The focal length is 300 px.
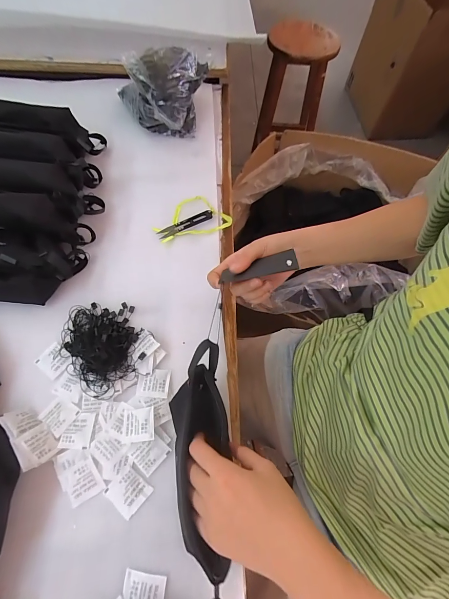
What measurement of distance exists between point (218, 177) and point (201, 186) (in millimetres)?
51

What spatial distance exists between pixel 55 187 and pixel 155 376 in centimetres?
32.2

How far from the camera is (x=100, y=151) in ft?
1.971

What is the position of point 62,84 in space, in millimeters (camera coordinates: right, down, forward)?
(-373, -492, 693)

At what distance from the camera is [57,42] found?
0.708 meters

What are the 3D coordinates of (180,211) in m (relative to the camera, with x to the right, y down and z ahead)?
(-0.079, -0.156, 0.532)

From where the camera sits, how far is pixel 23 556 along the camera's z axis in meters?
0.305

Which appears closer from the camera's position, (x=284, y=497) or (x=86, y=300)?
(x=284, y=497)

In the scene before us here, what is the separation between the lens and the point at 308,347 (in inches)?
18.53

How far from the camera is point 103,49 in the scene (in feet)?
2.446

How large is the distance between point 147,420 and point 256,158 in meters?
0.834

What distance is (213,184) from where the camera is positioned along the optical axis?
58.3 cm

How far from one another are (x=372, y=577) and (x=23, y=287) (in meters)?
0.577

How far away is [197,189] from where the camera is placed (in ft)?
1.847

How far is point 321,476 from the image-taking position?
390 mm

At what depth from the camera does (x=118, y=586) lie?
29.3cm

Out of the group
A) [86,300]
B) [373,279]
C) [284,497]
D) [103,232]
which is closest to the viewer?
[284,497]

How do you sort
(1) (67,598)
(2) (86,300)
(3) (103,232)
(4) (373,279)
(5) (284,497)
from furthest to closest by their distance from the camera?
(4) (373,279), (3) (103,232), (2) (86,300), (1) (67,598), (5) (284,497)

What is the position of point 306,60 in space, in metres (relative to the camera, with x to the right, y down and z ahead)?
(0.320, -0.930, 1.196)

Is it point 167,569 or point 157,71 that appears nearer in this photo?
point 167,569

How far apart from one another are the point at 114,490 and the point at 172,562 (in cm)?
9.7

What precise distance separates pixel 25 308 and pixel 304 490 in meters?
0.487
